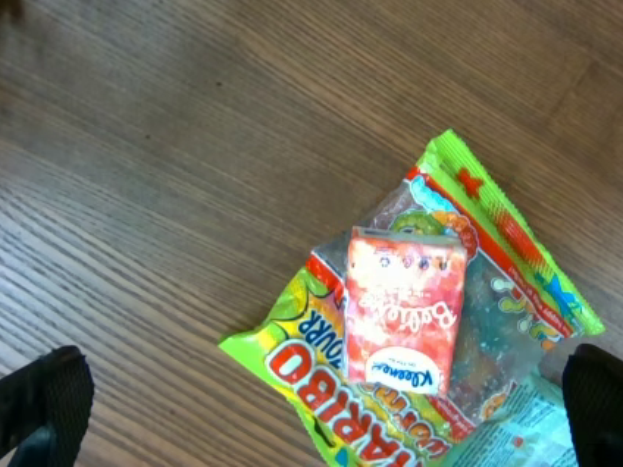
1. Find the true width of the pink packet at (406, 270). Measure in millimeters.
Around 51mm, I'd say.
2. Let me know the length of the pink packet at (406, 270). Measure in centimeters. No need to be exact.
It measures roughly 7cm.
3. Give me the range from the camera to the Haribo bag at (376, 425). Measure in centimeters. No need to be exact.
Estimated at 25cm.
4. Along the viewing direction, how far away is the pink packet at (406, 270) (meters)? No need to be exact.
That's 0.21m.
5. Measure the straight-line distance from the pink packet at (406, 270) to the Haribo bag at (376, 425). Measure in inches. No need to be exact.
4in
